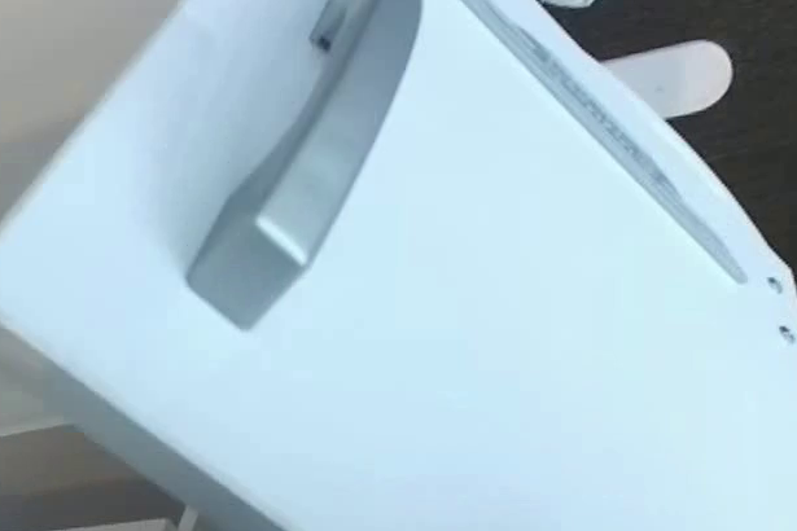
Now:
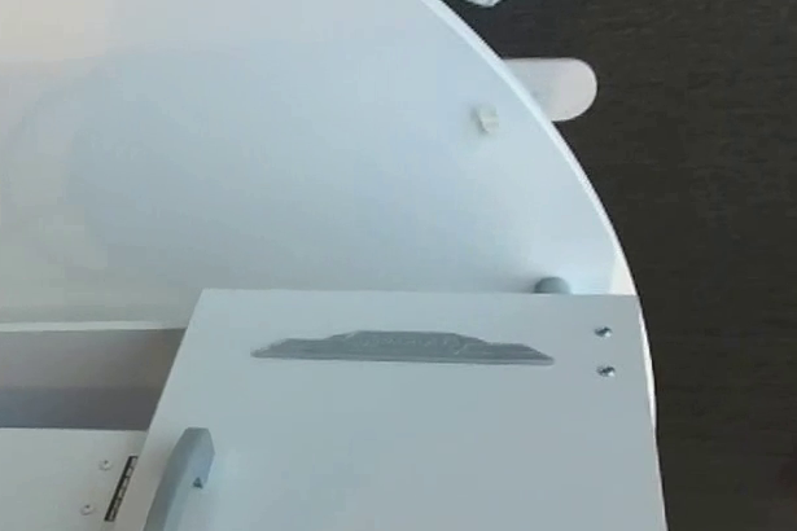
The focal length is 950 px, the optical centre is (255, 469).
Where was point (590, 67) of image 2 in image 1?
[719, 47]
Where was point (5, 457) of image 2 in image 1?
out of view
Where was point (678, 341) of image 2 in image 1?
out of view
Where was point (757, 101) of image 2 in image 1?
out of view
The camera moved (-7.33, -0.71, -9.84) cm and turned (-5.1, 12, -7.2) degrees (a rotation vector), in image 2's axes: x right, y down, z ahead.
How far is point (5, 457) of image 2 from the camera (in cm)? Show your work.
In image 1: out of view, so can't triangulate
Depth by eye ≈ 51.9 cm
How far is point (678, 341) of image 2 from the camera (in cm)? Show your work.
In image 1: out of view, so can't triangulate
Depth by eye ≈ 153.9 cm
